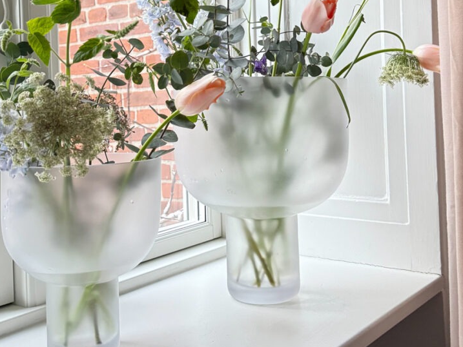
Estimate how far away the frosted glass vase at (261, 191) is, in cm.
95.7
